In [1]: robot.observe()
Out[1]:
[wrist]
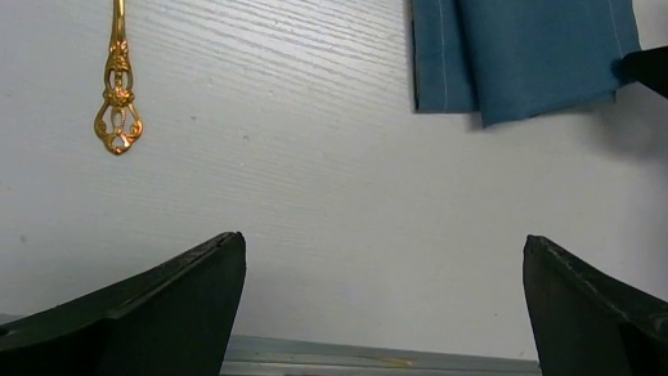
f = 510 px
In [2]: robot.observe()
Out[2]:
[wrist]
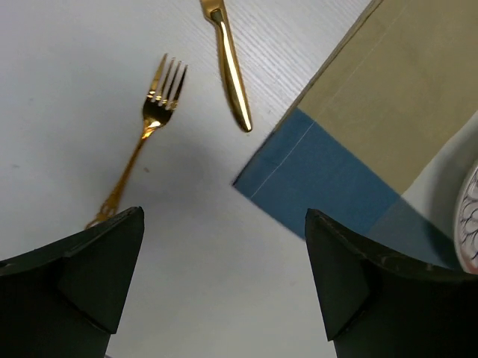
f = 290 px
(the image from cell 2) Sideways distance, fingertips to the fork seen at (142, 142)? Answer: Left by 8 centimeters
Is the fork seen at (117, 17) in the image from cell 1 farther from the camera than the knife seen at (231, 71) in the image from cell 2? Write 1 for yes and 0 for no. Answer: 1
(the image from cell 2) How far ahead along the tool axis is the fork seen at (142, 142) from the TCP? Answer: About 12 centimeters
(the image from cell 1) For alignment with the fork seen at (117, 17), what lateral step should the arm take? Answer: Left by 16 centimeters
